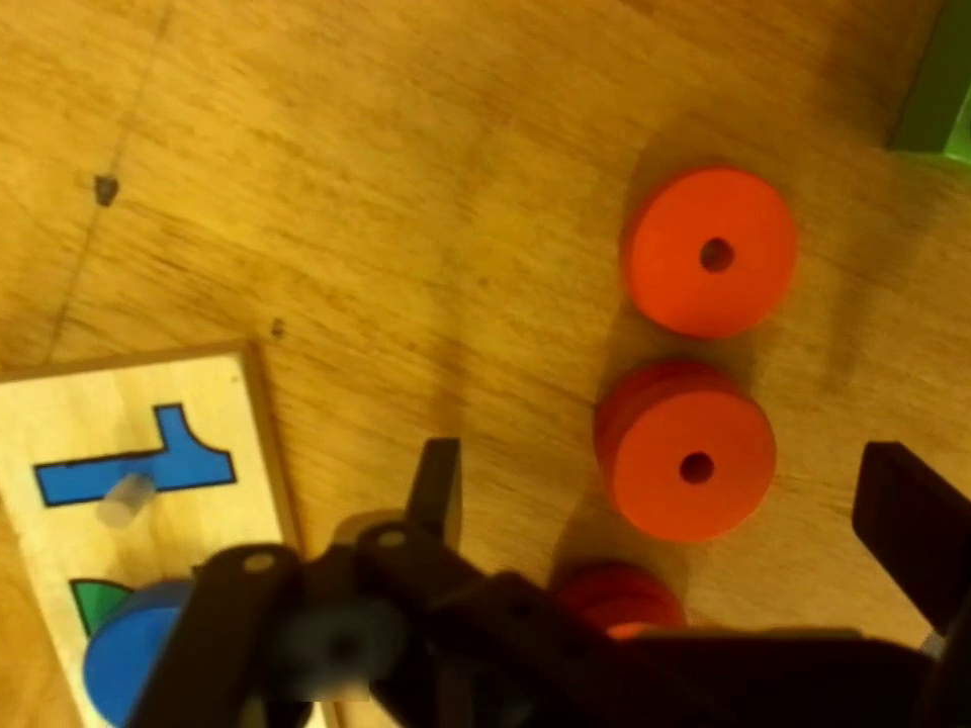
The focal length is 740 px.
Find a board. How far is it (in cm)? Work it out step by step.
Position in the image: (158, 416)
Edge pixels: (24, 560), (281, 467)
Span in pixels = sqrt((281 - 24)^2 + (560 - 467)^2) = 273 px
Actual span ≈ 5.6 cm
Distance = focal length * actual span / span in pixels = 740 * 5.6 / 273 = 15.2 cm
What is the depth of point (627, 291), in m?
0.164
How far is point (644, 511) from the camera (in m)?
0.161
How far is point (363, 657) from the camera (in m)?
0.115
